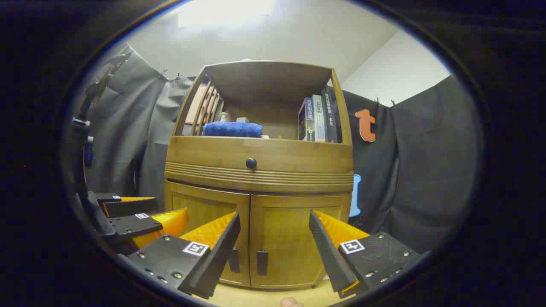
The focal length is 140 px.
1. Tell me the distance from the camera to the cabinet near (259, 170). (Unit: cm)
From the viewpoint of this photo, the cabinet near (259, 170) is 29.9 cm away.
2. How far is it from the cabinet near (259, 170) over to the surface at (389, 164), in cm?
The direct distance between the cabinet near (259, 170) and the surface at (389, 164) works out to 96.6 cm.
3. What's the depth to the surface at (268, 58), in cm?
The depth of the surface at (268, 58) is 158.0 cm.
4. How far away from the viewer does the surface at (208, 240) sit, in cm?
In this image, the depth of the surface at (208, 240) is roughly 8.1 cm.
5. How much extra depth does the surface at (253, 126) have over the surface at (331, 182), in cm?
The additional distance from the camera to the surface at (253, 126), beyond the surface at (331, 182), is 4.8 cm.
